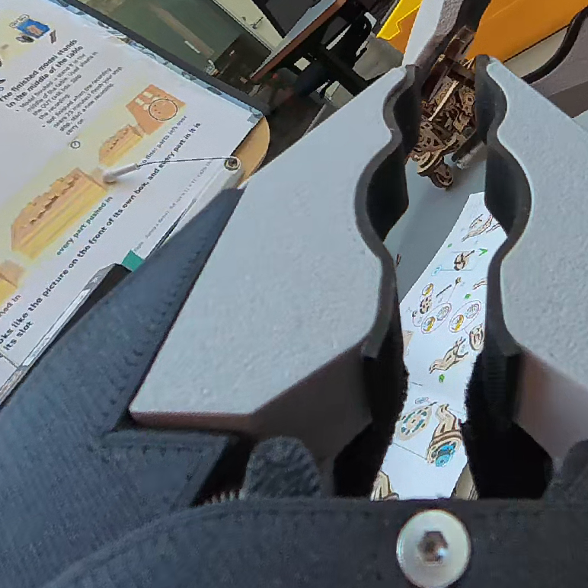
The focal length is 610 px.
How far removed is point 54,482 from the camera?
7.3cm

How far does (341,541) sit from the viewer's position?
0.193ft

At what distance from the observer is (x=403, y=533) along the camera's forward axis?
5.8 centimetres

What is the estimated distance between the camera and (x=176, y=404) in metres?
0.08

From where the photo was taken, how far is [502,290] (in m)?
0.08
